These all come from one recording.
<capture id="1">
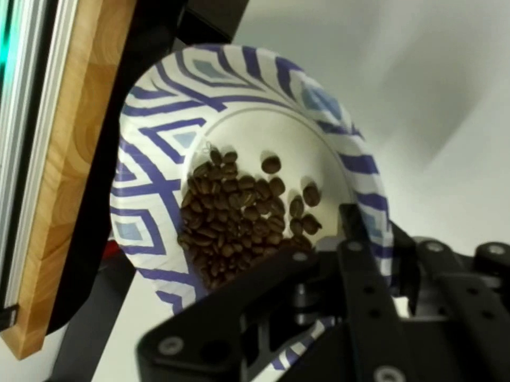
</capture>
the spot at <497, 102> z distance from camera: 151 mm.
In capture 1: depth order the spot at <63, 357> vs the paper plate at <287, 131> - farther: The spot at <63, 357>.
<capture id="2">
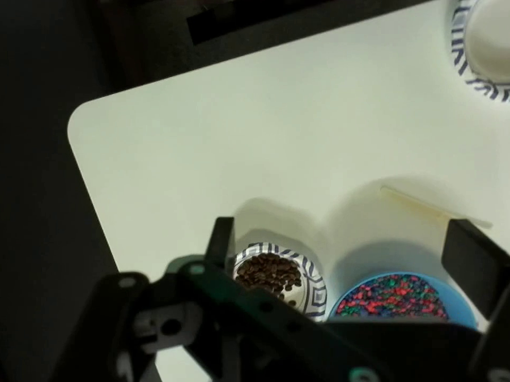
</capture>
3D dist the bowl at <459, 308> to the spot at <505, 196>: 147 mm.
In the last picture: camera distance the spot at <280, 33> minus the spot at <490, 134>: 600 mm.
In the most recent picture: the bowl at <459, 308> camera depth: 472 mm.
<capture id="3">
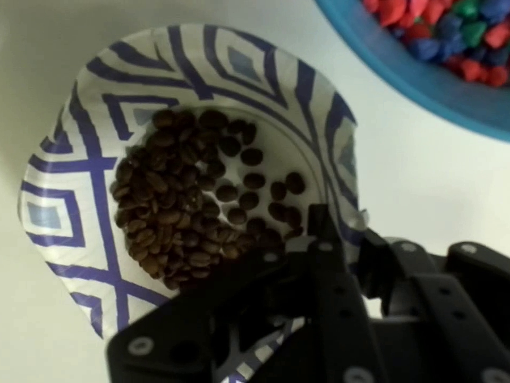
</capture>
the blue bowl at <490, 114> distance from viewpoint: 105 mm.
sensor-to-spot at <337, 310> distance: 91 mm.
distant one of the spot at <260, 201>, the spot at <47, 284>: The spot at <47, 284>.
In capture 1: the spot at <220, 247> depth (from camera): 216 mm.
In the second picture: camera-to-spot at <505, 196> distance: 466 mm.
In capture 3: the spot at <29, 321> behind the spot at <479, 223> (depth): 46 mm.
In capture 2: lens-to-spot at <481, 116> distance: 448 mm.
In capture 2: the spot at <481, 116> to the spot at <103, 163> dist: 467 mm.
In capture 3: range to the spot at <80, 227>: 177 mm.
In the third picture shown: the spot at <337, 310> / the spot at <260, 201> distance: 96 mm.
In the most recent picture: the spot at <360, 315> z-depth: 89 mm.
